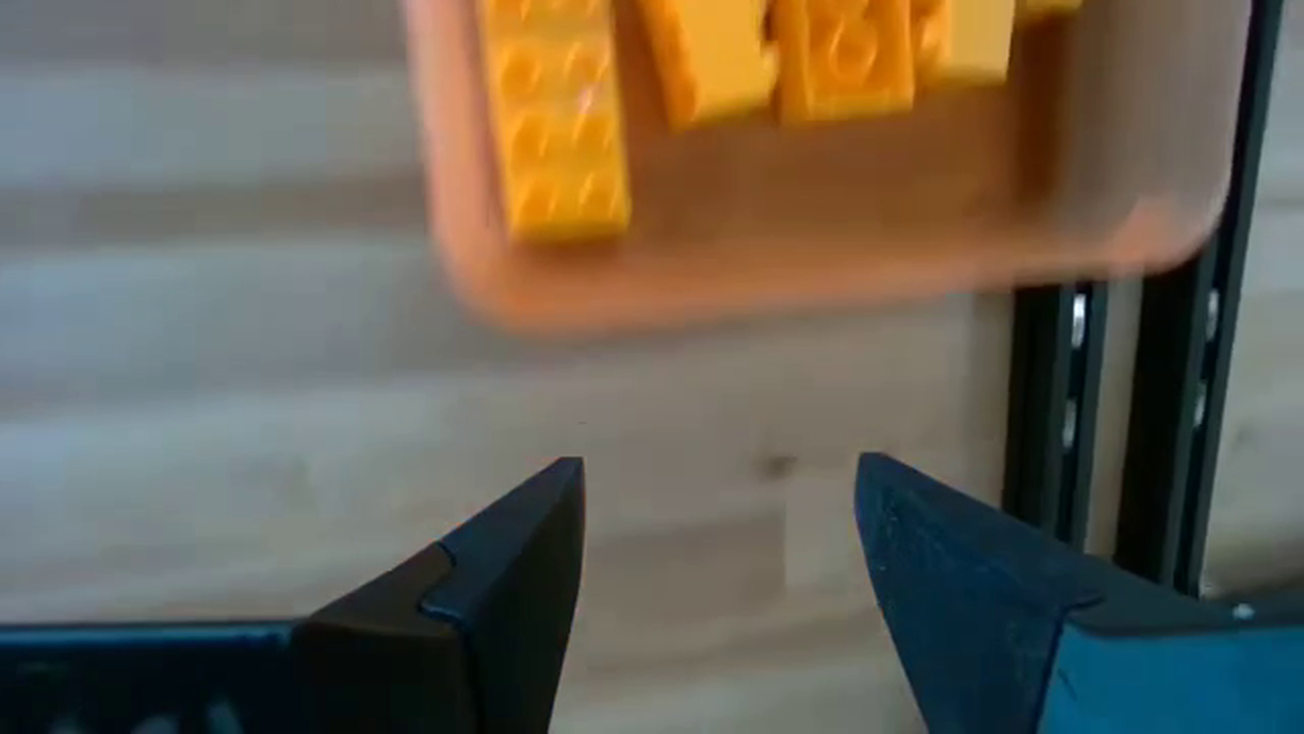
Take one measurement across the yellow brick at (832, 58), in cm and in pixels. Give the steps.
Actual size ≈ 3.4 cm
Endpoints: (781, 61), (912, 54)
Size in pixels = √((912 - 781)² + (61 - 54)²) = 131 px
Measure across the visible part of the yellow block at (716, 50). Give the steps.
Actual size ≈ 2.7 cm
Endpoints: (659, 65), (762, 39)
Size in pixels = √((762 - 659)² + (65 - 39)²) = 106 px
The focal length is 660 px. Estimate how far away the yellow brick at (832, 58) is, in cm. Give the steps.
Depth = focal length × actual size / size in pixels = 660 × 3.4 / 131 = 17.1 cm
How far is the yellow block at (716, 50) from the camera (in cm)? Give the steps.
Depth = focal length × actual size / size in pixels = 660 × 2.7 / 106 = 16.8 cm
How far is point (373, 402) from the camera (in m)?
0.196
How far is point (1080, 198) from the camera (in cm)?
21.7
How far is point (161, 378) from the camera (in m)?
0.182
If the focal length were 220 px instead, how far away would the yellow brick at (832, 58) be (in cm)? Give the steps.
Depth = focal length × actual size / size in pixels = 220 × 3.4 / 131 = 5.7 cm
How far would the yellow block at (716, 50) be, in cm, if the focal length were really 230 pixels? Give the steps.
Depth = focal length × actual size / size in pixels = 230 × 2.7 / 106 = 5.9 cm
